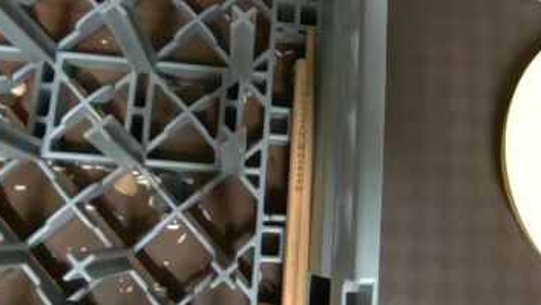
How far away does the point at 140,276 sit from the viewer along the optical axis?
269 mm

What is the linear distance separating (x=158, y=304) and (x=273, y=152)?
0.332 feet

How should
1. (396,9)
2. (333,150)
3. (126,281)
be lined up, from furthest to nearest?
(396,9) > (126,281) > (333,150)

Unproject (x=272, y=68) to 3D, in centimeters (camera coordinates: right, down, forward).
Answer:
(0.1, -4.8, 28.5)

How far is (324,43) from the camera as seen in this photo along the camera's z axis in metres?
0.28

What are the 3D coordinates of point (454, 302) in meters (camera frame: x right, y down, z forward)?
(0.107, 0.088, 0.283)

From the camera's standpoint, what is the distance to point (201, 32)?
28.4 cm

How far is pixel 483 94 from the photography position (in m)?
0.31

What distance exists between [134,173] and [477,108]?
211mm

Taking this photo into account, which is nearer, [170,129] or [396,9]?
[170,129]

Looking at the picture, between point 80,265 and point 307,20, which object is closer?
point 80,265

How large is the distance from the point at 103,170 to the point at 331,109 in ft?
0.42

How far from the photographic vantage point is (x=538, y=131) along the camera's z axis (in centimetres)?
29.6

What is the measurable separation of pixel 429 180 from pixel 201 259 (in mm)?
141

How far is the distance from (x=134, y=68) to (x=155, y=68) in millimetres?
12

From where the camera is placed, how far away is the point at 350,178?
20.7cm

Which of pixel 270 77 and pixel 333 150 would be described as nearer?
pixel 333 150

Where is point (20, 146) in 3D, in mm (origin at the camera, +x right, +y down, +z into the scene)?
(-124, -3, 255)

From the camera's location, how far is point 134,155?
0.26m

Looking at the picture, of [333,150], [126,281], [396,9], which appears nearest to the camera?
[333,150]

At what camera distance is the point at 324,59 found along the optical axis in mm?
272

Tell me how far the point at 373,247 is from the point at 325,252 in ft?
0.16

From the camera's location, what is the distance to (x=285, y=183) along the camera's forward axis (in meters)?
0.28
